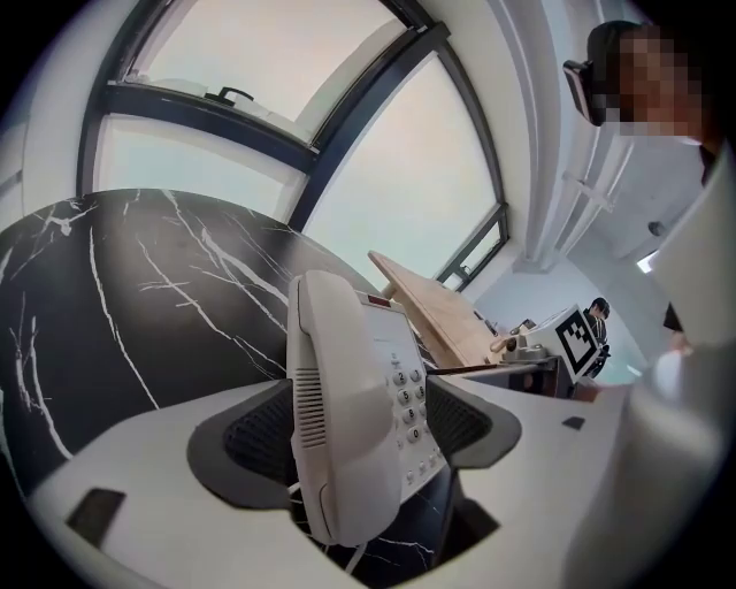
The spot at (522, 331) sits 15.3 in from the camera.
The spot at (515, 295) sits 103.2 in from the camera.
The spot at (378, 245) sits 44.9 in from the camera.
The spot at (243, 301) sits 7.0 in from the camera.
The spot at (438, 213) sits 46.4 in from the camera.
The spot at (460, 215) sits 51.8 in from the camera.
